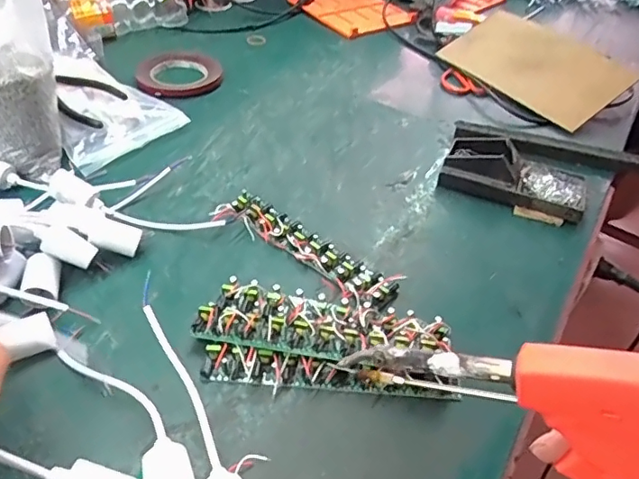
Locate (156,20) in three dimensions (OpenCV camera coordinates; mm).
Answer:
(-275, -370, 906)

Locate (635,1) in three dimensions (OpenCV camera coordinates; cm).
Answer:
(69.3, -52.2, 117.6)

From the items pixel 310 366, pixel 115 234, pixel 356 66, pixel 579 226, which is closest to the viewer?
pixel 310 366

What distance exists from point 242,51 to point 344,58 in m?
0.166

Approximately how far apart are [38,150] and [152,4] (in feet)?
1.322

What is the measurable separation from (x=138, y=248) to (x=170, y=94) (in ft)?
1.012

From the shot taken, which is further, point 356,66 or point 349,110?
point 356,66

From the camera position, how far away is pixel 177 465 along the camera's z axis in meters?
0.342

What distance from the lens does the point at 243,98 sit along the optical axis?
765mm

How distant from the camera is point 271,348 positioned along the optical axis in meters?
0.427

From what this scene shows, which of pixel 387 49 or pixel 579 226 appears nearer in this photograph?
pixel 579 226

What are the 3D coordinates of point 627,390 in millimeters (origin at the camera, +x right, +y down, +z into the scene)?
(142, 70, 247)

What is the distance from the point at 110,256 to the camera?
0.504 metres

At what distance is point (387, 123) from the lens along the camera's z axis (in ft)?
2.380

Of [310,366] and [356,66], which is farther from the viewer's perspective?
[356,66]

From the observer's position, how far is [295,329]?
1.438 feet

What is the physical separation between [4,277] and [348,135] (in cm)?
42.8

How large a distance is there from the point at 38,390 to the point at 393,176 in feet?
1.401

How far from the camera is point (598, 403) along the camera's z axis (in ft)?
0.840

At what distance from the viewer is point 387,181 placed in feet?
2.093

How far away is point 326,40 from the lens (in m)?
0.928

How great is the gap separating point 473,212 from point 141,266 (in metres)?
0.354

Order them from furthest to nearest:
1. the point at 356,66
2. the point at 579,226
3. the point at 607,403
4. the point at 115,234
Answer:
the point at 356,66 → the point at 579,226 → the point at 115,234 → the point at 607,403
